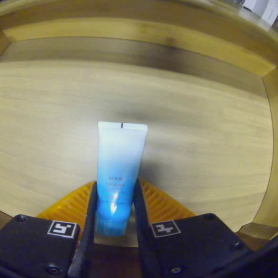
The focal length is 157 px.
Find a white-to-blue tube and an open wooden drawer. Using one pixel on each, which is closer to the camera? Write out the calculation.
White-to-blue tube: at (119, 172), depth ≈ 12.0 cm
Open wooden drawer: at (114, 105), depth ≈ 17.9 cm
Compare the depths: 12.0 < 17.9
Closer to the camera: white-to-blue tube
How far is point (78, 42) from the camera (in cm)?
20.6
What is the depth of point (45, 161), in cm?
15.8
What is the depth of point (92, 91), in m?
0.183
